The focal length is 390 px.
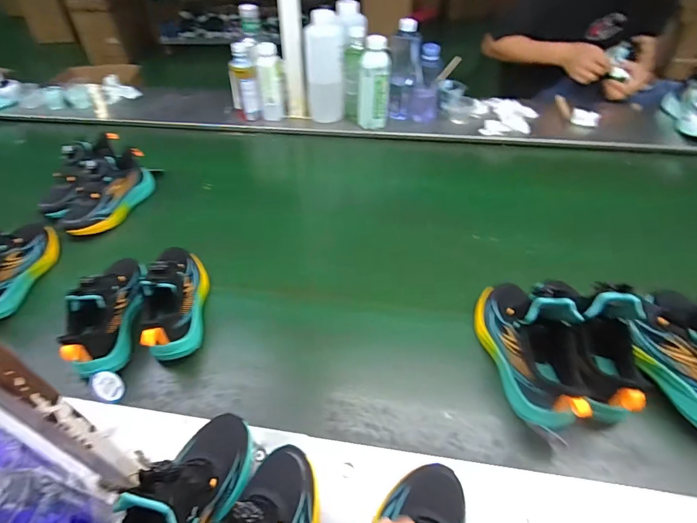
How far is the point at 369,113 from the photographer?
38.52 inches

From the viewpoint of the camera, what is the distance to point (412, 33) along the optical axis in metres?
0.916

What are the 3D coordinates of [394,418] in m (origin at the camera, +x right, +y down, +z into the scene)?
(0.060, 0.211, 0.534)

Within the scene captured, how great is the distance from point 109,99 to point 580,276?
4.348 ft

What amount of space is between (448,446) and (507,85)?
3.869 feet

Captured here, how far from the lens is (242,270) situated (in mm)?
1056

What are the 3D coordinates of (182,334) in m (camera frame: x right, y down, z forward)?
(-0.247, 0.109, 0.567)

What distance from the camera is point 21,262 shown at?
63.7 centimetres

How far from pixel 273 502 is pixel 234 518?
0.085 metres

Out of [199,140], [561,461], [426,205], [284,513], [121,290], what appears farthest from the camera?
[426,205]

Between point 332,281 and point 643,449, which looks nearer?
point 643,449

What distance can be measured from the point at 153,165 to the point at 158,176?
28 mm

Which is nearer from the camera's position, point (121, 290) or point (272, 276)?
point (121, 290)

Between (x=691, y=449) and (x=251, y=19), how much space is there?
1171mm

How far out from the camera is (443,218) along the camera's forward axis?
42.54 inches

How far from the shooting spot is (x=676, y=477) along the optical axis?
0.497 metres

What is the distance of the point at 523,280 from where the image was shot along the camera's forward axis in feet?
3.284

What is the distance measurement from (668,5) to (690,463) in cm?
123.1

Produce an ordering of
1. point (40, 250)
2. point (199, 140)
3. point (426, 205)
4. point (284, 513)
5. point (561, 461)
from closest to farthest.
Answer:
point (284, 513), point (561, 461), point (40, 250), point (199, 140), point (426, 205)

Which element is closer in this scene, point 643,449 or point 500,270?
point 643,449

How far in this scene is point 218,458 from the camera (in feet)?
1.371

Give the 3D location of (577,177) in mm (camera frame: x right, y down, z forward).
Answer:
(501, -184, 899)

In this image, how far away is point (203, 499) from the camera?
0.377 m
